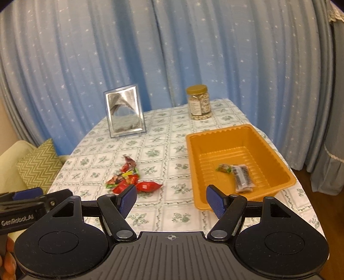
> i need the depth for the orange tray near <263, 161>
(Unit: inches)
About 14.5 inches.
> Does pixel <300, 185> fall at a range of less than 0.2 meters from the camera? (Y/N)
N
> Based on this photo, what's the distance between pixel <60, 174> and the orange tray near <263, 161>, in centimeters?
Straight line: 72.7 centimeters.
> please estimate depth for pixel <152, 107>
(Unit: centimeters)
That's 92.4 centimeters.
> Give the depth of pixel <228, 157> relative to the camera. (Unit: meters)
Around 0.453 meters.
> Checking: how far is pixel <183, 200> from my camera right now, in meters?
About 0.364 meters.
